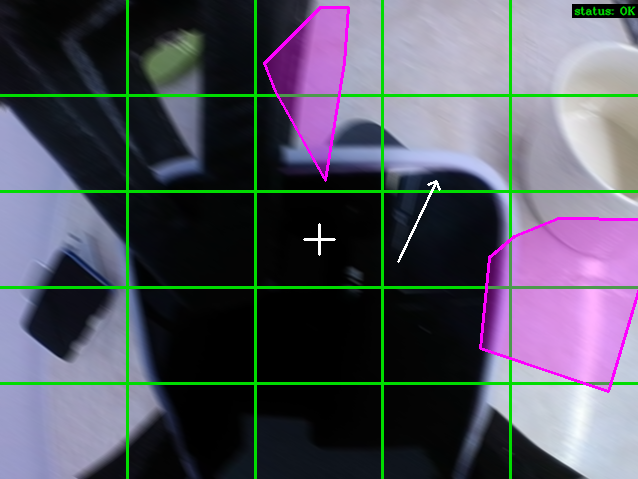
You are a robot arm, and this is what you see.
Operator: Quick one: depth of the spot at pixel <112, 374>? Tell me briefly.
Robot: I'd estimate 328 mm.
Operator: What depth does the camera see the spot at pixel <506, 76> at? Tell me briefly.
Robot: 216 mm from the camera.
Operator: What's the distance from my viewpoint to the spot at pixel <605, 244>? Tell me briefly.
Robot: Around 148 mm.
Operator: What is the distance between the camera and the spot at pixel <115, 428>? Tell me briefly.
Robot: Estimated at 315 mm.
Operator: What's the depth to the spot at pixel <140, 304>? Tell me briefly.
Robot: Depth: 62 mm.
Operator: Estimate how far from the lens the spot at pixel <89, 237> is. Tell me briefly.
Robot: The spot at pixel <89, 237> sits about 387 mm away.
